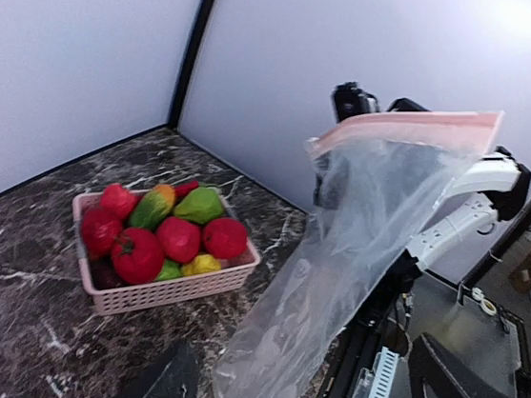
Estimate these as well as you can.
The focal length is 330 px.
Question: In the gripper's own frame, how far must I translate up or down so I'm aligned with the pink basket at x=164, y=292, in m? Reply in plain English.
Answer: For the arm to point straight at the pink basket at x=164, y=292, its up/down shift in the end effector's frame is 0.257 m down.

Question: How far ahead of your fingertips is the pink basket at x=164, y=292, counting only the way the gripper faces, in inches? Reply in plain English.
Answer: The forward distance from the fingertips along the approach axis to the pink basket at x=164, y=292 is 11.3 in.

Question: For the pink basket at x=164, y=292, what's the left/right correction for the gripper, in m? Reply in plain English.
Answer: I need to move sideways to line up with the pink basket at x=164, y=292, and the move is 0.210 m to the left.

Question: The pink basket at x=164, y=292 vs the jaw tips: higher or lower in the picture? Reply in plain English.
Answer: In the picture, the pink basket at x=164, y=292 appears higher than the jaw tips.

